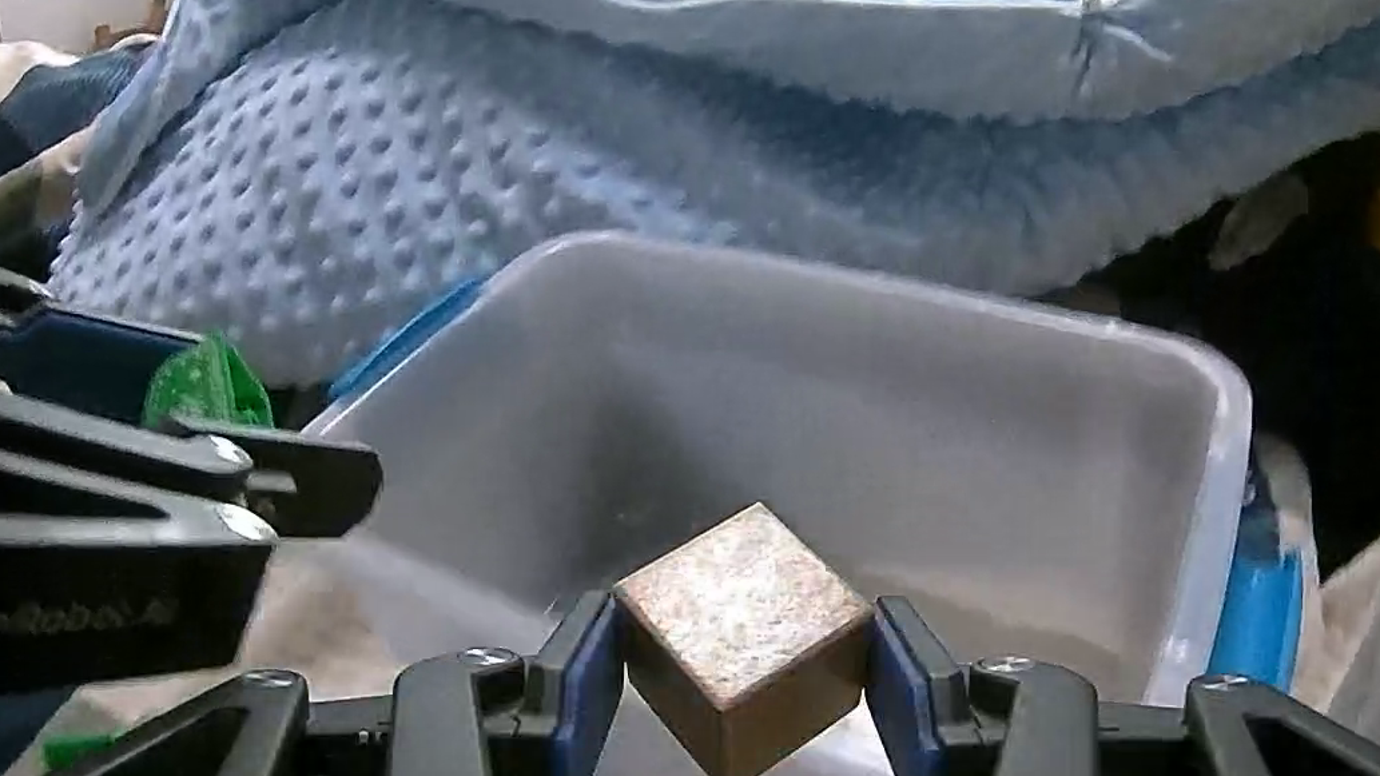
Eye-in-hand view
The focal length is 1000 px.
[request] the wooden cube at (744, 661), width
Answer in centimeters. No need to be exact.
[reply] Best guess: 3 centimeters.
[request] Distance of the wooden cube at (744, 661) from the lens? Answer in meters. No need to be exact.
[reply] The wooden cube at (744, 661) sits about 0.13 meters away.
